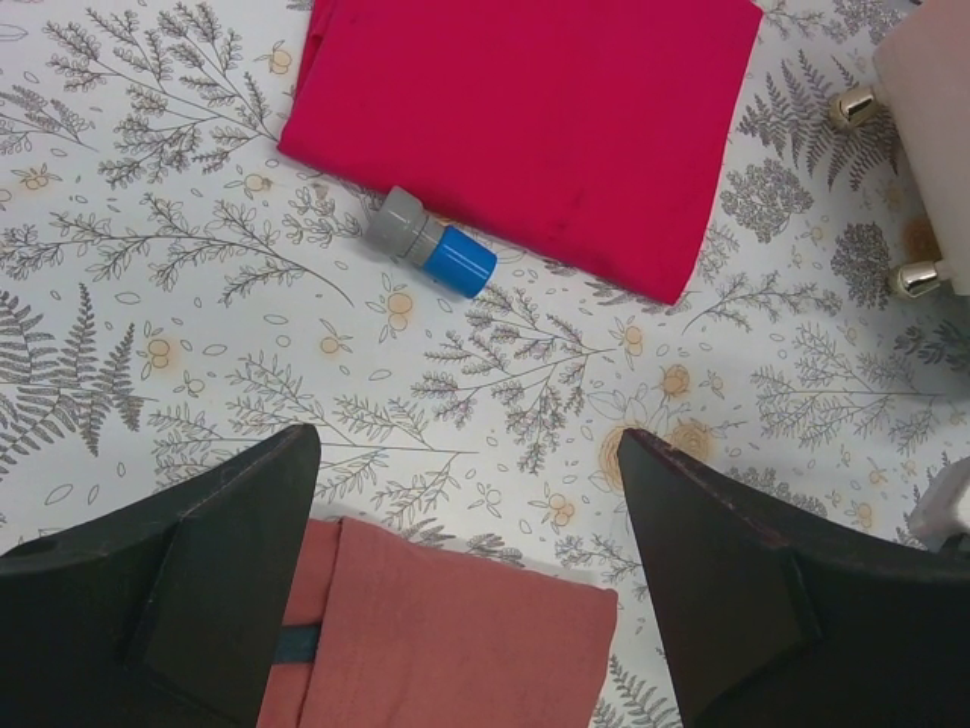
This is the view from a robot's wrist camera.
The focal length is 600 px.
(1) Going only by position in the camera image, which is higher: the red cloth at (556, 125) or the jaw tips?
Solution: The red cloth at (556, 125) is higher in the camera image.
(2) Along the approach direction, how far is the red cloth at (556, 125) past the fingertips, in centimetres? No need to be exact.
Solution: For the fingertips to be even with the red cloth at (556, 125), the arm must advance 23 centimetres.
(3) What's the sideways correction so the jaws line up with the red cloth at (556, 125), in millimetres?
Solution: With respect to the gripper tips, the lateral displacement of the red cloth at (556, 125) is 47 millimetres right.
